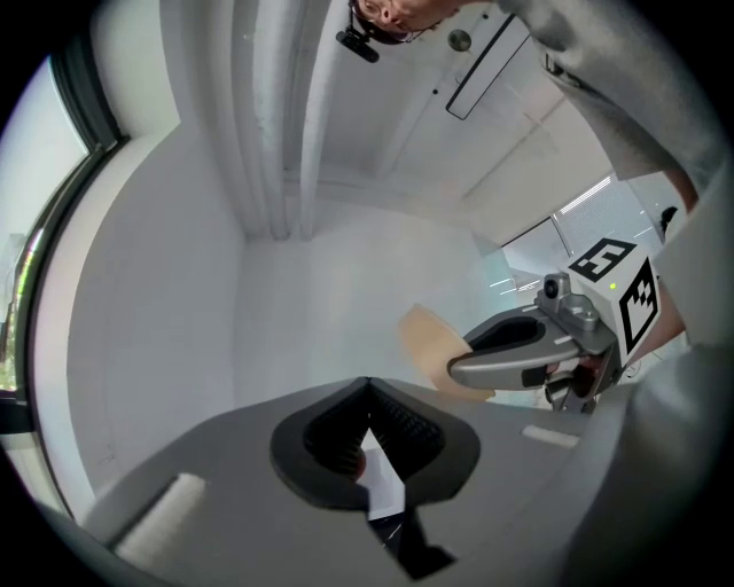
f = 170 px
the spot at (288, 156) depth value (m) = 1.8
Euclidean distance the container located at (426, 344) to the spot at (498, 210) (m) = 3.1
more distant: the container located at (426, 344) or the spot at (403, 376) = spot at (403, 376)
the spot at (293, 227) depth estimate (m) = 1.4
nearer the camera, the spot at (349, 359) or the spot at (341, 167) = spot at (349, 359)
the spot at (304, 384) camera range (m) = 1.0
sensor-to-spot at (498, 210) distance (m) = 2.2
